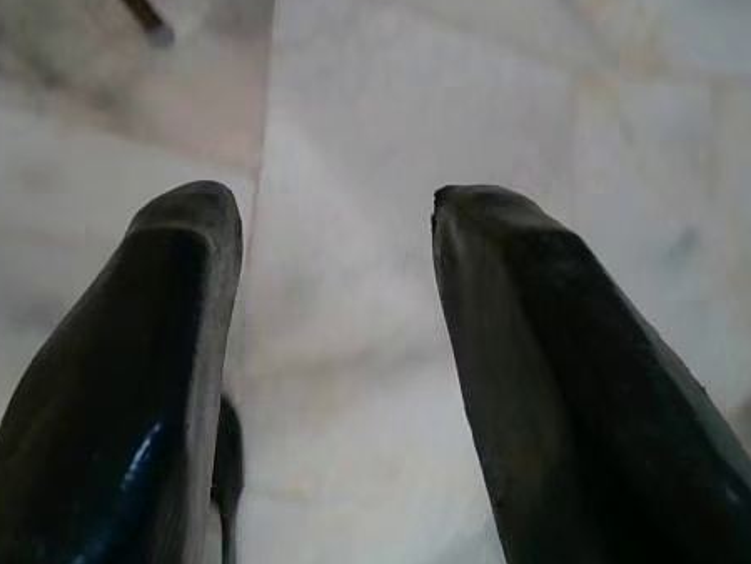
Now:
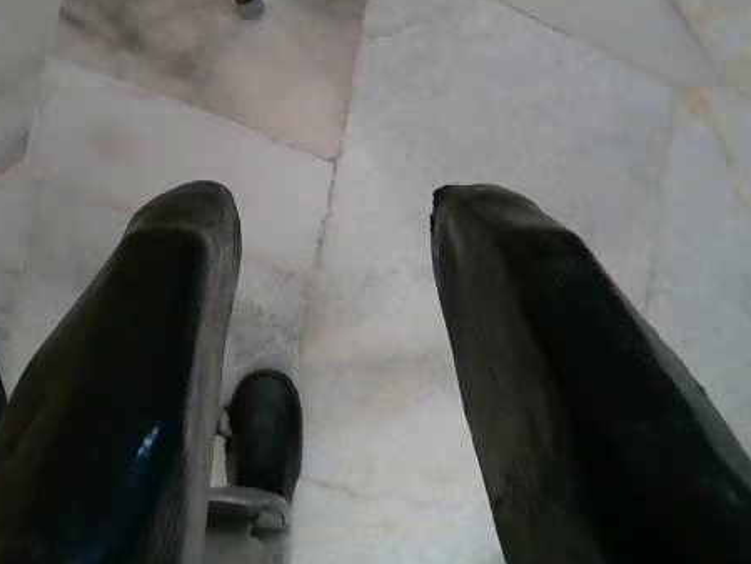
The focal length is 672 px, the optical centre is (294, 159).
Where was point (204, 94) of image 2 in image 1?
[123, 122]
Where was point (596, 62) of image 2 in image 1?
[497, 55]
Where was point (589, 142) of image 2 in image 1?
[499, 132]
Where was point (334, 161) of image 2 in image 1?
[256, 174]
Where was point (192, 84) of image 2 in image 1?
[111, 113]
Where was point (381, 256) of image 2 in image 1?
[309, 261]
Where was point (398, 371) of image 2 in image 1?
[336, 372]
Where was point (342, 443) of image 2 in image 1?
[289, 449]
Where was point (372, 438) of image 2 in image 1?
[318, 441]
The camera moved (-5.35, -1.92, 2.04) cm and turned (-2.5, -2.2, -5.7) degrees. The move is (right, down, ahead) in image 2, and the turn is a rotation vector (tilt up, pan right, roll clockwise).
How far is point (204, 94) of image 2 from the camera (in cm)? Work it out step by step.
Match in image 1: (123, 122)
Lens distortion: small
Without the rotation = (123, 122) rotated by (2.5, 2.2, 5.7) degrees = (156, 78)
Shift in x = 156 - 204 = -48 px
Pixels from centre = 156 - 294 = -138 px
Depth = (focal length · move right - pixels from centre · move ahead) / shift = (672 · (-5.35) - (-138) · 2.04) / (-48) = (-3595.2 - (-281.52)) / (-48) = -3313.68 / (-48) = 69.0 cm
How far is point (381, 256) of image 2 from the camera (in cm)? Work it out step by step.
Match in image 1: (309, 261)
Lens distortion: small
Without the rotation = (309, 261) rotated by (2.5, 2.2, 5.7) degrees = (326, 234)
Shift in x = 326 - 381 = -55 px
Pixels from centre = 326 - 294 = 32 px
Depth = (focal length · move right - pixels from centre · move ahead) / shift = (672 · (-5.35) - 32 · 2.04) / (-55) = (-3595.2 - 65.28) / (-55) = -3660.48 / (-55) = 66.6 cm
